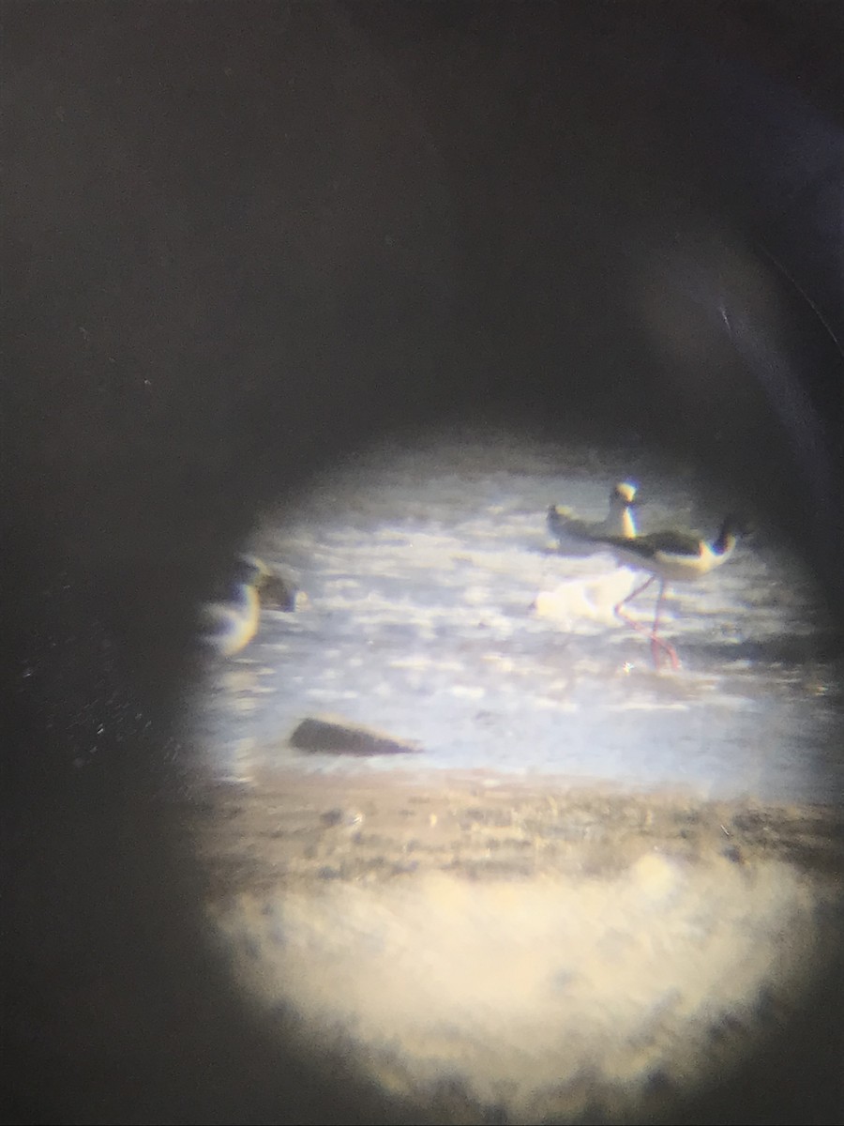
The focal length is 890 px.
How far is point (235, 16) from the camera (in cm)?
164.1
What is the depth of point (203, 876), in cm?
166.7
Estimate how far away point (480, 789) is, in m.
1.683
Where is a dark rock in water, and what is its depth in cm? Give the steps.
Location: (347, 737)
Opposite edges: (293, 732), (420, 748)
Apparent size = √((420 − 293)² + (748 − 732)²) = 128 px
Physical size ≈ 24.0 cm
Distance = focal length × physical size / apparent size = 890 × 24.0 / 128 = 166.9 cm
